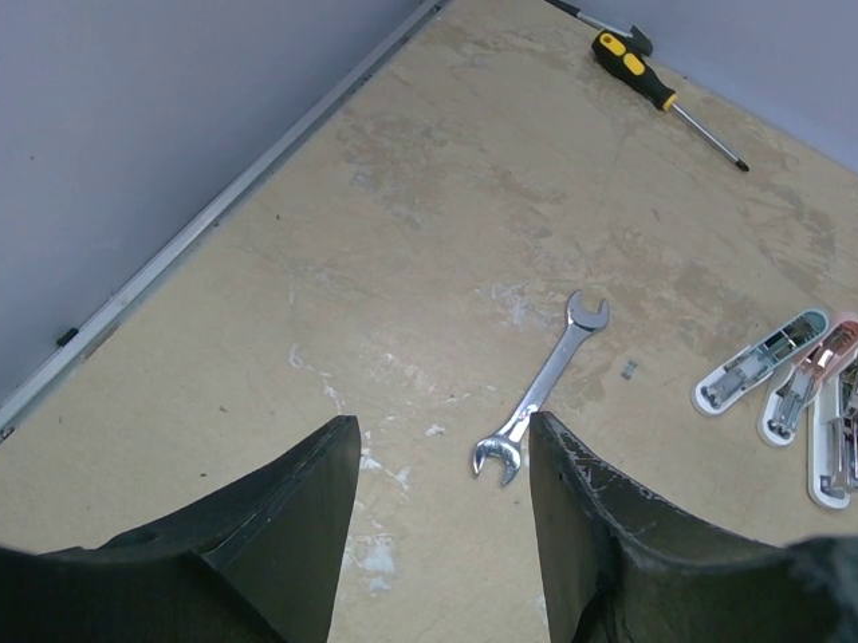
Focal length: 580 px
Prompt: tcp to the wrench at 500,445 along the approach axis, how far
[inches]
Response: About 4.9 in.

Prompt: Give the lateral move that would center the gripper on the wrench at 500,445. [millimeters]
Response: 25 mm right.

